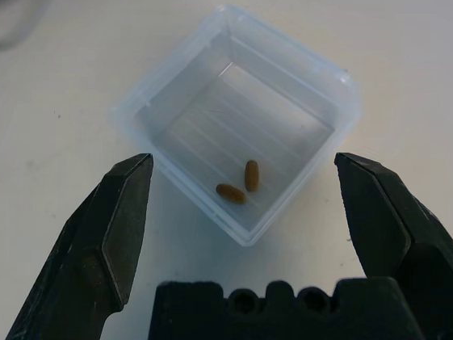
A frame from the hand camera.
Depth of the box from the viewer?
Options: 39.7 inches | 13.8 inches | 23.4 inches | 8.2 inches
Answer:
8.2 inches
In the real world, how wide is the box?
Options: 2.9 inches | 1.9 inches | 4.4 inches
Answer:
4.4 inches
Between the pills and the box, how far is it?
Options: 3.7 inches | 2.2 inches | 6.2 inches | 1.3 inches
Answer:
2.2 inches
